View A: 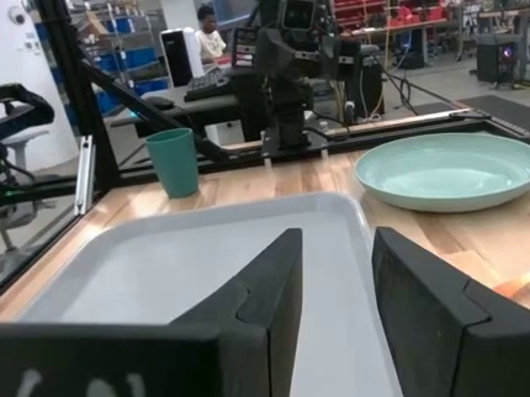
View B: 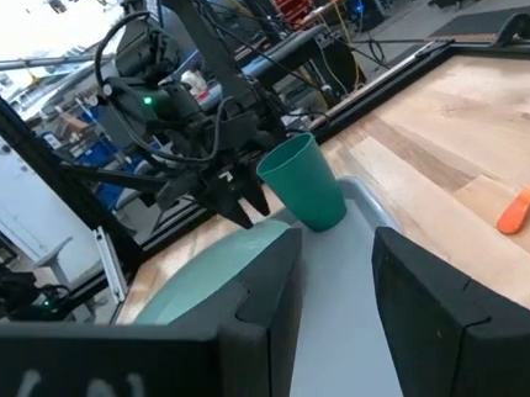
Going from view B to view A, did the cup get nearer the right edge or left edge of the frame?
left edge
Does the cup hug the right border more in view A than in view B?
no
